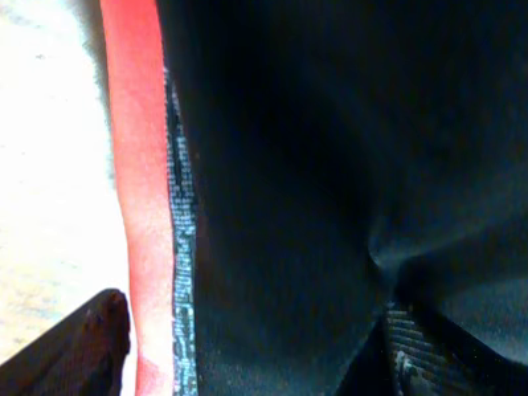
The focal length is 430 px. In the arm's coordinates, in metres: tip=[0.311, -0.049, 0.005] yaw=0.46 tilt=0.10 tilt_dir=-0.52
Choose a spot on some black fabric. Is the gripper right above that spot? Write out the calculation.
Black fabric: pixel (420, 64)
Where the gripper would land: (250, 310)
Offset right in the image ≈ 0.033 m
Offset up in the image ≈ 0.051 m
Image right, in the arm's axes = (cos(yaw), sin(yaw)) = (cos(0.46), sin(0.46)) = (0.896, 0.444)
Image up, in the arm's axes = (-sin(yaw), cos(yaw)) = (-0.444, 0.896)
Move = offset right × image right + offset up × image up = 0.033 × (0.896, 0.444) + 0.051 × (-0.444, 0.896) = (0.007, 0.060) m
Goal = tip + move = (0.311, -0.049) + (0.007, 0.060) = (0.318, 0.011) m
Length of the move = √(0.007² + 0.060²) = 0.060 m
Lined up (within 0.02 m)? 0.060 ≥ 0.02, so no
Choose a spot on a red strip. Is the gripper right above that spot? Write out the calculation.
Red strip: pixel (129, 9)
Where the gripper would land: (250, 310)
Offset right in the image ≈ -0.022 m
Offset up in the image ≈ 0.061 m
Image right, in the arm's axes = (cos(yaw), sin(yaw)) = (cos(0.46), sin(0.46)) = (0.896, 0.444)
Image up, in the arm's axes = (-sin(yaw), cos(yaw)) = (-0.444, 0.896)
Move = offset right × image right + offset up × image up = -0.022 × (0.896, 0.444) + 0.061 × (-0.444, 0.896) = (-0.047, 0.045) m
Goal = tip + move = (0.311, -0.049) + (-0.047, 0.045) = (0.264, -0.004) m
Length of the move = √((-0.047)² + 0.045²) = 0.065 m
Lined up (within 0.02 m)? 0.065 ≥ 0.02, so no
